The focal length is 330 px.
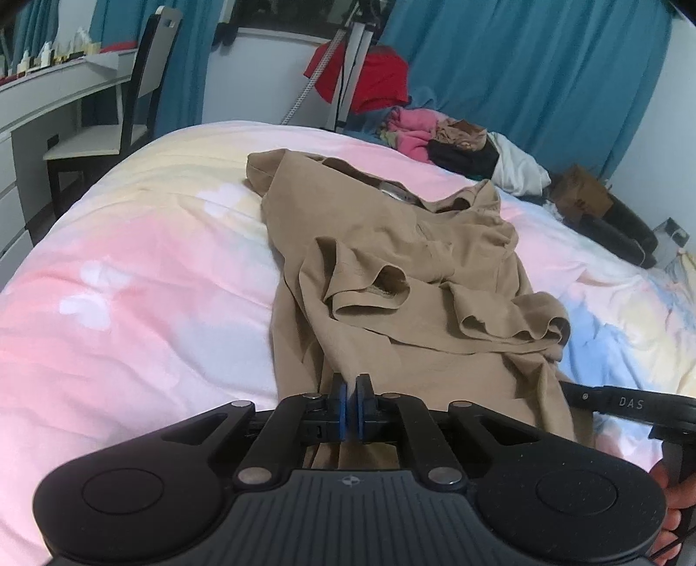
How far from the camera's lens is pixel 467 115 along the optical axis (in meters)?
1.331

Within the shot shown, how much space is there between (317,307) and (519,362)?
0.515 feet

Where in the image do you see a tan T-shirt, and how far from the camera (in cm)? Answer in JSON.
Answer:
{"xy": [392, 279], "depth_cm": 21.6}

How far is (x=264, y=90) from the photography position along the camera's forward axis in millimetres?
1228

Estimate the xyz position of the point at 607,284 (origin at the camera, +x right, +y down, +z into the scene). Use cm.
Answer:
(50.4, -3.4, 49.0)

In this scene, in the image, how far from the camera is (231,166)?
0.337m

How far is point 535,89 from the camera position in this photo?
1.167 metres

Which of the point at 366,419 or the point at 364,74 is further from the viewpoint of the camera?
the point at 364,74

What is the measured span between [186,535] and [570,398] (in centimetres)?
28.0

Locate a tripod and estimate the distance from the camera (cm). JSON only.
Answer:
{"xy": [348, 65], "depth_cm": 79.2}

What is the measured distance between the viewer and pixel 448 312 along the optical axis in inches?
9.43

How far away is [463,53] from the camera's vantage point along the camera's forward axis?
3.561ft

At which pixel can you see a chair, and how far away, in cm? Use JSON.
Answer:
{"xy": [94, 141], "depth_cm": 82.9}

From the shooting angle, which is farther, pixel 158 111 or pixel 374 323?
pixel 158 111

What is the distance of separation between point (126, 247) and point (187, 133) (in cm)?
26.9

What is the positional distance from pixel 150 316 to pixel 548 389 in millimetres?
285

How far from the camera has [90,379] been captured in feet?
0.464

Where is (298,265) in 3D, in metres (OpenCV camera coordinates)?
(-0.037, -0.026, 0.232)

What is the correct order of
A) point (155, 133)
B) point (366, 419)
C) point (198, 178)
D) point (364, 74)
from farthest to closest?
point (155, 133) → point (364, 74) → point (198, 178) → point (366, 419)

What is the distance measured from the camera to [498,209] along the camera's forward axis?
41.5cm
